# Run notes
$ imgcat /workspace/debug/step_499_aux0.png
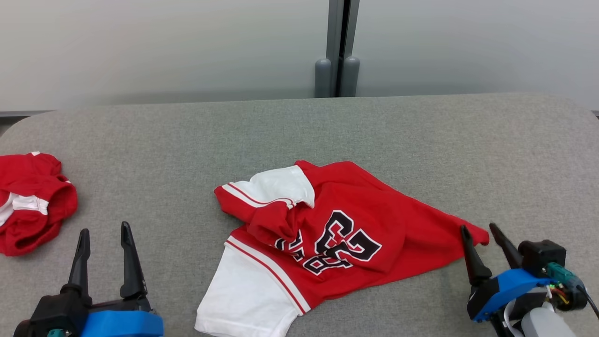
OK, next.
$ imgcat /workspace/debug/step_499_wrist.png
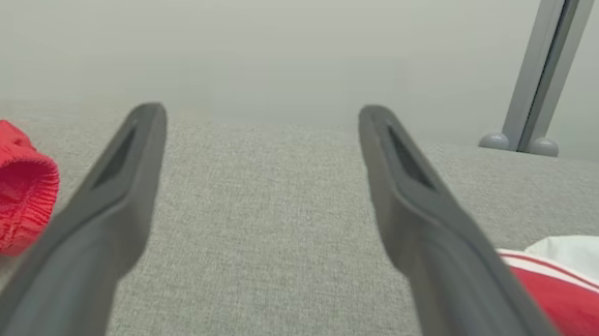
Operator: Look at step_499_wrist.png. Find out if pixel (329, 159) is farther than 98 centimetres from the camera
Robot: no
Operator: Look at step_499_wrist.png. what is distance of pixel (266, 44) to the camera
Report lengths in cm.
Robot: around 71.0 centimetres
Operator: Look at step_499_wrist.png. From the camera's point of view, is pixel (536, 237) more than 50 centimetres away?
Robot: no
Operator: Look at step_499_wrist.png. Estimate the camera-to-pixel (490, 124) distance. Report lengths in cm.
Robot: around 74.2 centimetres
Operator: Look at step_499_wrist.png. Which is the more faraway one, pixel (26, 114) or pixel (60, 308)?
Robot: pixel (26, 114)
